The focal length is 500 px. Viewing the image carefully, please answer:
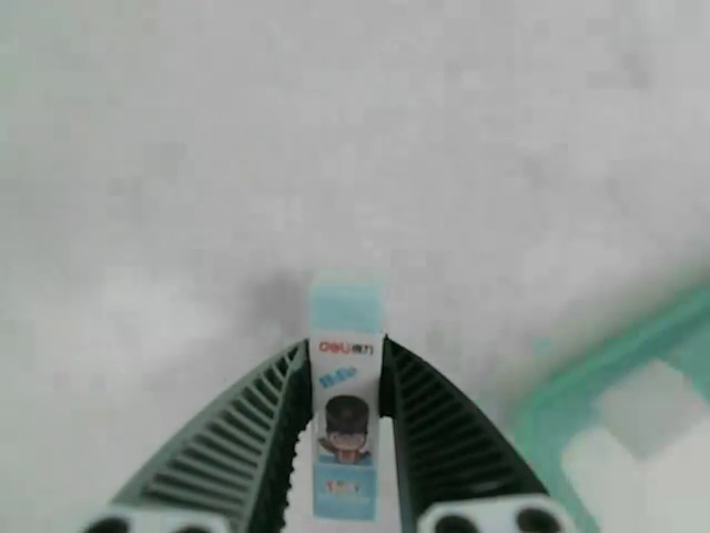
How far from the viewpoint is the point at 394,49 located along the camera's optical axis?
0.14 m

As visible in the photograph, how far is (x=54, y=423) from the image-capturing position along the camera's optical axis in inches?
7.69

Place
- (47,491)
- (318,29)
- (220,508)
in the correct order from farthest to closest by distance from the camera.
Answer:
1. (47,491)
2. (318,29)
3. (220,508)

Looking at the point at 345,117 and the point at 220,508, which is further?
the point at 345,117

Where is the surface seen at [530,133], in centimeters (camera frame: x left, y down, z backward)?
(-5.3, -4.1, -15.3)

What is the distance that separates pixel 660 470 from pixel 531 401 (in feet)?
0.21

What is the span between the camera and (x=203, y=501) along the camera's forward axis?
8.0 cm

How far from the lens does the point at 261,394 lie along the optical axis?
0.11m

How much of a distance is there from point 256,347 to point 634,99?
14.5cm

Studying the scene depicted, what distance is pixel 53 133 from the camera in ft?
0.49

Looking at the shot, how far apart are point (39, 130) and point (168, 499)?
0.405ft

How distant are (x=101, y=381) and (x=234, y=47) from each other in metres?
0.13

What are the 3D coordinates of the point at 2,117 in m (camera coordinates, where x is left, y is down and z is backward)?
(0.105, -0.045, -0.149)

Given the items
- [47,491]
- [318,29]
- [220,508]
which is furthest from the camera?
[47,491]

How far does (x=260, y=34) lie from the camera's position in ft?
0.46

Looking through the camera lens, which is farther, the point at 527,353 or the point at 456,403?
the point at 527,353

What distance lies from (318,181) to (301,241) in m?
0.02

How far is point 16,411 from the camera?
19.3cm

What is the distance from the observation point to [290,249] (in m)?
0.17

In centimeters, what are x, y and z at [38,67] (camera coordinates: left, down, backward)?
(9.1, -5.8, -14.4)

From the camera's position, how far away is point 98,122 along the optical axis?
0.490 ft

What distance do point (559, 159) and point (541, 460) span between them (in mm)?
120

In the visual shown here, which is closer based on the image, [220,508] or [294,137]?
[220,508]
